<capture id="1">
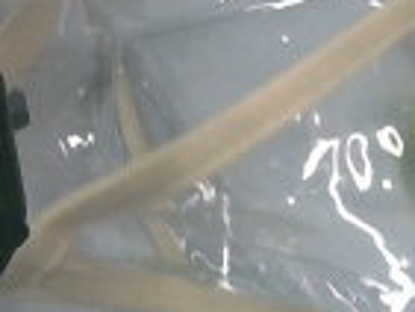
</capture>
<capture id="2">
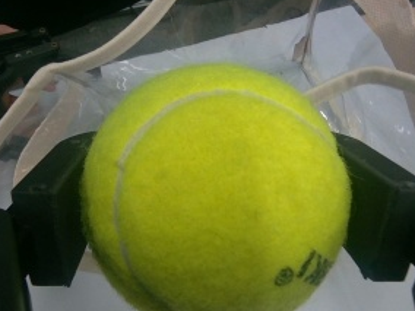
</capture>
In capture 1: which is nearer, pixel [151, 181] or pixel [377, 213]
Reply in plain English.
From the camera's viewpoint, the closer of pixel [151, 181] and pixel [377, 213] is pixel [151, 181].
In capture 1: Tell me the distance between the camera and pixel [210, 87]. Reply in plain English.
The camera depth at pixel [210, 87] is 356 millimetres.
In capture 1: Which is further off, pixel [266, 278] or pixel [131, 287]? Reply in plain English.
Between pixel [131, 287] and pixel [266, 278], the one that lies farther from the camera is pixel [266, 278].
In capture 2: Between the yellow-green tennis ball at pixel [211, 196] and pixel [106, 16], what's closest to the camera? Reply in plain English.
The yellow-green tennis ball at pixel [211, 196] and pixel [106, 16] differ in depth, and the closer of them is the yellow-green tennis ball at pixel [211, 196].
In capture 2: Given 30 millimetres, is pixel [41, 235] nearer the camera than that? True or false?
false
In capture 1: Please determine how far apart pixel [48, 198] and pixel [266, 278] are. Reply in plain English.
Pixel [266, 278] lies at a distance from pixel [48, 198] of about 117 millimetres.
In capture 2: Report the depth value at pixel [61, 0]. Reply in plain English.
Pixel [61, 0] appears at a camera distance of 1012 millimetres.
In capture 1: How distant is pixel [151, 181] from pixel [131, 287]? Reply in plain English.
As the crow flies, pixel [131, 287] to pixel [151, 181] is 36 millimetres.
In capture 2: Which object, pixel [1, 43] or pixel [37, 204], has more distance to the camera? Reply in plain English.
Of the pair pixel [1, 43] and pixel [37, 204], the one farther out is pixel [1, 43].
